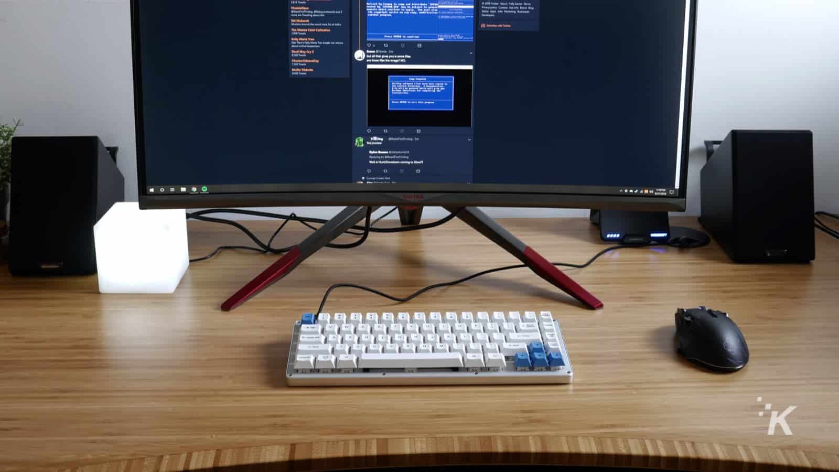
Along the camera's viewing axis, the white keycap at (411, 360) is 131 centimetres out.
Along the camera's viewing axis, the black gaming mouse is 135 centimetres out.
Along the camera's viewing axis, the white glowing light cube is 153 centimetres out.
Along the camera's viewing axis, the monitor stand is 161 centimetres out.
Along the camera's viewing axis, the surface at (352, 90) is 151 centimetres out.
